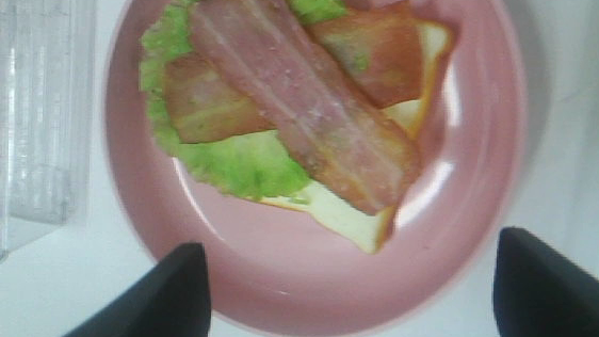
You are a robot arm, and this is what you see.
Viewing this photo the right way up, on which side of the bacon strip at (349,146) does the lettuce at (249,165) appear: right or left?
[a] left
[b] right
a
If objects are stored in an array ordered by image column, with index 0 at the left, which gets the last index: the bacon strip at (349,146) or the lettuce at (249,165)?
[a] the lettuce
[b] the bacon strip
b
